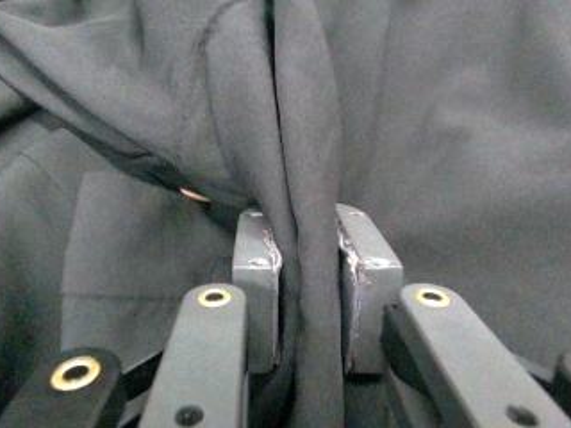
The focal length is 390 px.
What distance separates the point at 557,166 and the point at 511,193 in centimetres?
2.3

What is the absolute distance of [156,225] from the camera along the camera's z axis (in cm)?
13.3

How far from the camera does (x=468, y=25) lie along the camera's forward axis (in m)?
0.168

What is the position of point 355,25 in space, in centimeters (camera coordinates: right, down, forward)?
(3.0, -8.1, 16.8)

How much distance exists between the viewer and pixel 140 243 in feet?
0.421

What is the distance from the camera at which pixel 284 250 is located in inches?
3.38

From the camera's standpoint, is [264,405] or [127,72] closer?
[264,405]

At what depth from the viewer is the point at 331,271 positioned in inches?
3.25

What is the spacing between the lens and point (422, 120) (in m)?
0.151

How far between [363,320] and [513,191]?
0.076 m

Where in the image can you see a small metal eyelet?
[193, 195]

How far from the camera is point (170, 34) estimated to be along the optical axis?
0.404 ft

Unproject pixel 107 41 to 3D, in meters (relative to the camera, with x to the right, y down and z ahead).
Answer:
(-0.068, -0.066, 0.146)

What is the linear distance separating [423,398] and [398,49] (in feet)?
0.474

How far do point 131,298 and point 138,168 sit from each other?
5.2 cm

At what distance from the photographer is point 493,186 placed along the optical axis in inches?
4.91

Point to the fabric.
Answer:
[297, 159]

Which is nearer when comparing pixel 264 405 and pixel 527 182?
pixel 264 405
